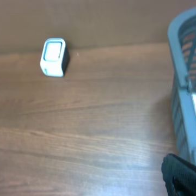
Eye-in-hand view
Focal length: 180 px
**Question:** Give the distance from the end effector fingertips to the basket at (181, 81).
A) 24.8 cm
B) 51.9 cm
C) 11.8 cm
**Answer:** A

